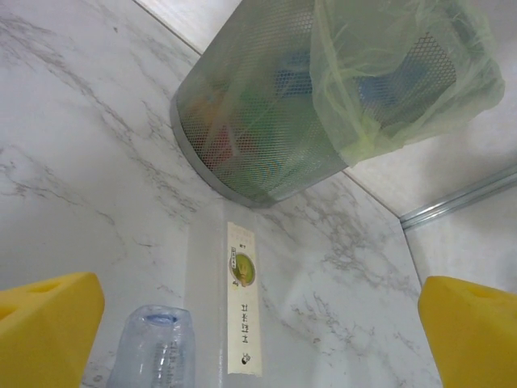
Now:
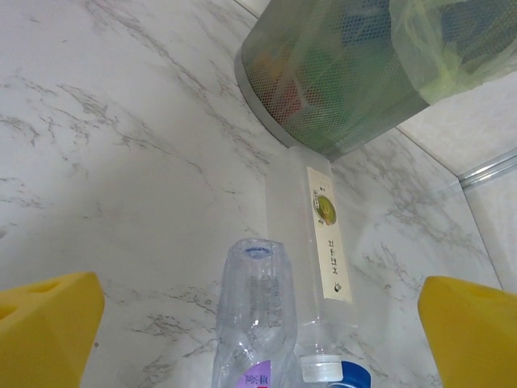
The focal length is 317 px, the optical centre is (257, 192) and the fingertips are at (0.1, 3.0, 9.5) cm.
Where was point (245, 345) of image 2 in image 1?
out of view
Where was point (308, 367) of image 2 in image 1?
out of view
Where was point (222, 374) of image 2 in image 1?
out of view
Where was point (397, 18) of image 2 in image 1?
[317, 82]
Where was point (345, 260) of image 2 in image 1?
[260, 325]
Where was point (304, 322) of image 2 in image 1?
out of view
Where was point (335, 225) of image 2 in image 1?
[253, 285]
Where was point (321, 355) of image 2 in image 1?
out of view
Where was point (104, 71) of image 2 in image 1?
[6, 110]
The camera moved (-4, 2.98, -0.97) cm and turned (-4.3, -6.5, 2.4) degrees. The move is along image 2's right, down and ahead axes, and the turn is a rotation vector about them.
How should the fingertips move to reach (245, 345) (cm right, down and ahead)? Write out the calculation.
Match in image 1: out of view, so can't triangulate
Depth by eye ~ 21.0 cm
Right of the camera = (x - centre x) * depth / focal length = (245 - 257) * 21.0 / 317 = -0.8 cm
Down from the camera = (y - centre y) * depth / focal length = (345 - 192) * 21.0 / 317 = 10.1 cm
Offset = (right, down, depth) - fingertips = (-0.8, 10.1, 21.0) - (0.1, 3.0, 9.5) = (-0.9, 7.1, 11.5) cm
Between the fingers? no
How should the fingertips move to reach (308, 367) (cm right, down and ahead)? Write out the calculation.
Match in image 1: out of view, so can't triangulate
Depth by eye ~ 23.3 cm
Right of the camera = (x - centre x) * depth / focal length = (308 - 257) * 23.3 / 317 = 3.7 cm
Down from the camera = (y - centre y) * depth / focal length = (367 - 192) * 23.3 / 317 = 12.9 cm
Offset = (right, down, depth) - fingertips = (3.7, 12.9, 23.3) - (0.1, 3.0, 9.5) = (3.6, 9.9, 13.8) cm
Between the fingers? no
